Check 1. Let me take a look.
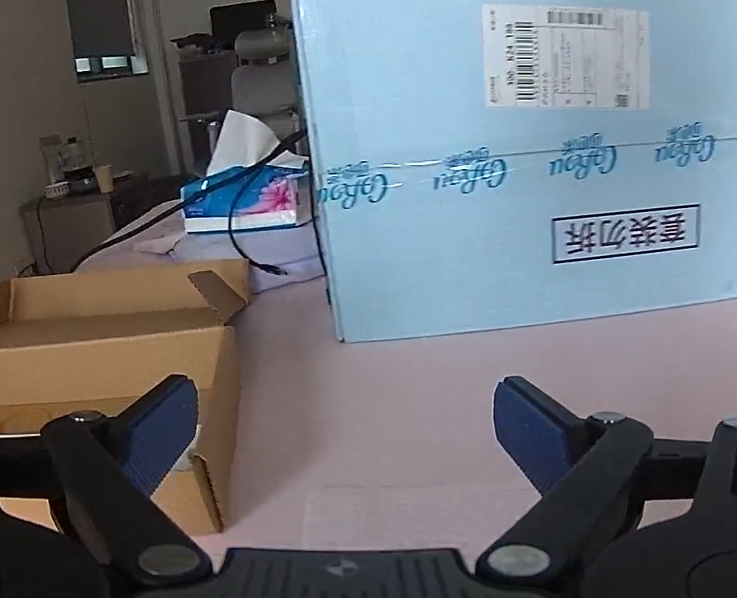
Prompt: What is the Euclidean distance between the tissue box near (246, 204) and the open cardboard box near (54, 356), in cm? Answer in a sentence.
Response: It comes to 29.5 centimetres.

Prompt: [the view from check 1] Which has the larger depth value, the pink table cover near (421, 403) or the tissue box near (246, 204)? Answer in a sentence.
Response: The farther one is the tissue box.

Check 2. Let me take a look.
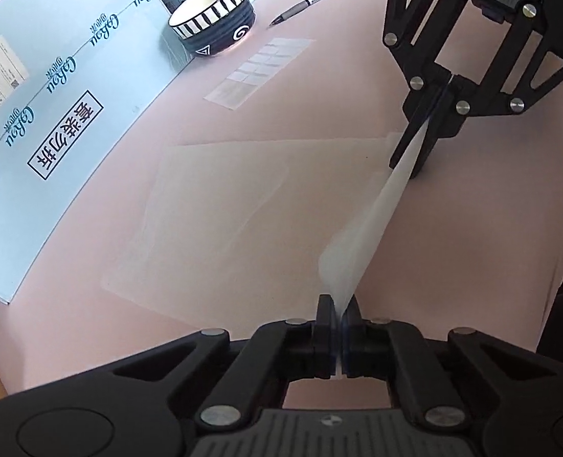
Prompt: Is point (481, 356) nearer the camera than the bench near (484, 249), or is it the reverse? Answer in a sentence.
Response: It's point (481, 356).

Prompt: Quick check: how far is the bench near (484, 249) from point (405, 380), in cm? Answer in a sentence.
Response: I get 11.5 centimetres.

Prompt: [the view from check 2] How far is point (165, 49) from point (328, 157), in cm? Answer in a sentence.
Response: I'd say 40.3 centimetres.

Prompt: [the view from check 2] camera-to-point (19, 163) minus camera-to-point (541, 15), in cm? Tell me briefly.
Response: 27.4 centimetres more distance.

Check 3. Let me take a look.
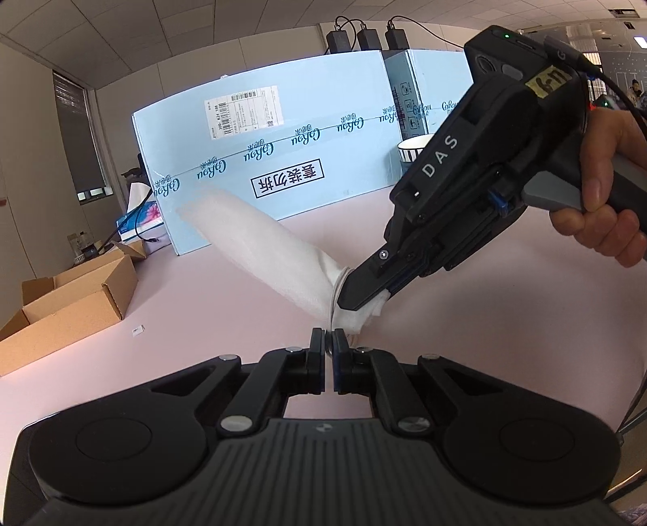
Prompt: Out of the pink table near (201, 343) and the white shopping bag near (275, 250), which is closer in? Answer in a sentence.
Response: The white shopping bag is nearer.

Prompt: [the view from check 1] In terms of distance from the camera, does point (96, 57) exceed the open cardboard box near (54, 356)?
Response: Yes

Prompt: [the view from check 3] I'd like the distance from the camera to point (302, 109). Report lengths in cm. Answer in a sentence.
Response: It's about 48.9 centimetres away.

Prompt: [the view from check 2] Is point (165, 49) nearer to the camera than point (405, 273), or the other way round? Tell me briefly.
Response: Point (405, 273), I think.

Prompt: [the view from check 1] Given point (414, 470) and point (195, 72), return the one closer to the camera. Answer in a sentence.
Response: Point (414, 470) is closest.

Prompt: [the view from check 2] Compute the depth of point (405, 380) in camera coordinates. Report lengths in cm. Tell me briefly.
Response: Close to 7.1 centimetres.

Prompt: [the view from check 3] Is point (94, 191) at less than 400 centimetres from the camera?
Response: Yes

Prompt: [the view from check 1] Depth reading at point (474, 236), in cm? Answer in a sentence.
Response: The camera is 43.8 centimetres from point (474, 236).

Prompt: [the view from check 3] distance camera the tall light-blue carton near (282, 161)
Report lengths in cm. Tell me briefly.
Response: Looks like 51.2 centimetres.

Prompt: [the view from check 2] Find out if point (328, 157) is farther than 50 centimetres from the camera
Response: No

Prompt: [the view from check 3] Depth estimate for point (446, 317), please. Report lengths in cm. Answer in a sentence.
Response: Point (446, 317) sits about 19.1 centimetres away.

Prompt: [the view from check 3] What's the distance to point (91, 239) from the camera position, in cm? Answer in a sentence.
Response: The camera is 235.8 centimetres from point (91, 239).

